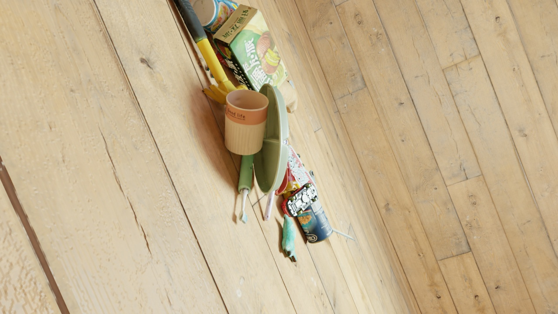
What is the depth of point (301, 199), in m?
1.00
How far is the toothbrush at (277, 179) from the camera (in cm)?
88.9
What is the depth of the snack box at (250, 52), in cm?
98.4
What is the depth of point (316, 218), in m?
1.05
